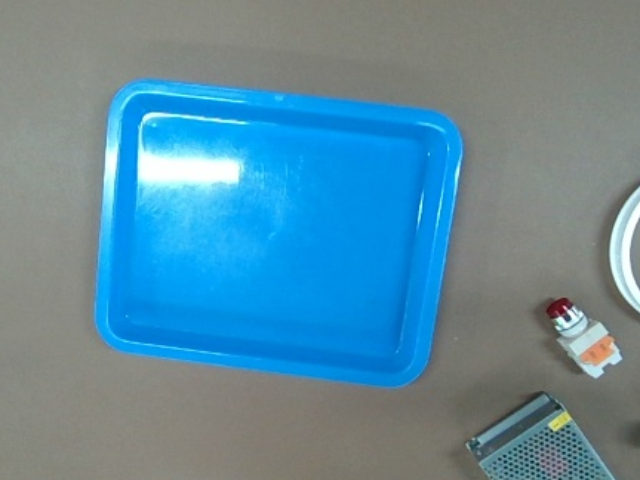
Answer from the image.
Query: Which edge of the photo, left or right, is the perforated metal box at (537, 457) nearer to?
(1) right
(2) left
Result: 1
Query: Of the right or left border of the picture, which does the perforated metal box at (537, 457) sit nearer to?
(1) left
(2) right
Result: 2
